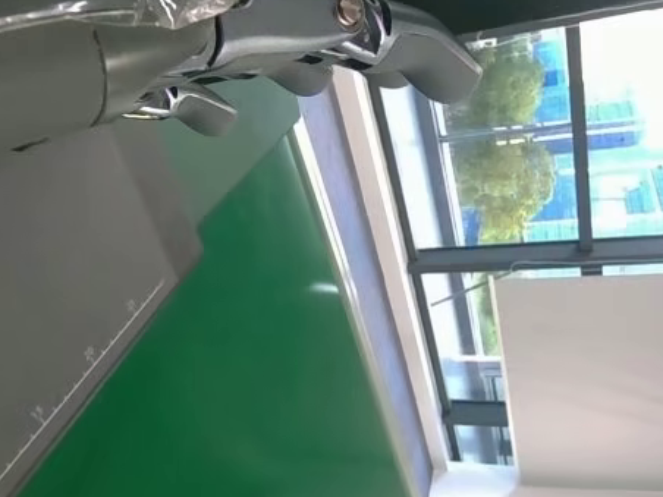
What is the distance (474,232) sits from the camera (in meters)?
3.03

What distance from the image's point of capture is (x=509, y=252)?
3.00m

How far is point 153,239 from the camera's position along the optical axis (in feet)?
1.49

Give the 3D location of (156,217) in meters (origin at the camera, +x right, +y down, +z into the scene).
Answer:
(-0.128, -0.022, 0.457)

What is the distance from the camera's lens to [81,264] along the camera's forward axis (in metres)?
0.38

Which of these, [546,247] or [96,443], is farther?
[546,247]

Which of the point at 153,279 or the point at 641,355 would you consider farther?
the point at 641,355

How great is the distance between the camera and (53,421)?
13.97 inches

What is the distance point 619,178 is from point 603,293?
0.49 meters

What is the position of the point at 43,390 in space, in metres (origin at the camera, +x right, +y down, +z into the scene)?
(-0.160, 0.079, 0.345)

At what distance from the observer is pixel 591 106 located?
2536 mm

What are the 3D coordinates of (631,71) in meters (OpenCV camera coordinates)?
(1.139, -0.675, 2.420)

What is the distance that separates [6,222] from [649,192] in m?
2.74

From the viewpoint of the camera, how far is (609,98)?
249.7 centimetres

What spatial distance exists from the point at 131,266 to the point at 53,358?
0.300ft

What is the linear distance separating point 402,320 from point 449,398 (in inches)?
26.88

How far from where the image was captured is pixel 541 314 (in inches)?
107.25

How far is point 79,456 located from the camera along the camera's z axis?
38.6 centimetres

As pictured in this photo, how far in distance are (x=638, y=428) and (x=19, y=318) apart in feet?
9.91

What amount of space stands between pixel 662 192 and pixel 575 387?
0.92 m
